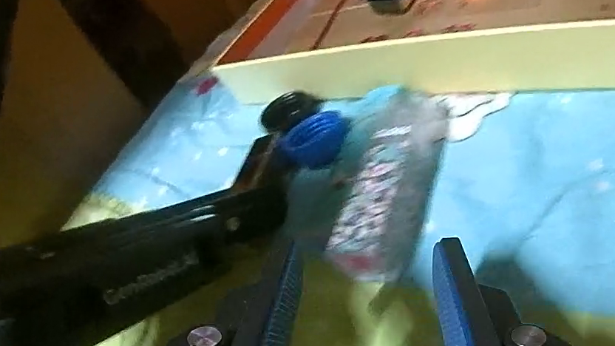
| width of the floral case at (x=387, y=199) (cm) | 2.9 |
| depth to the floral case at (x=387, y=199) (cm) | 15.5 |
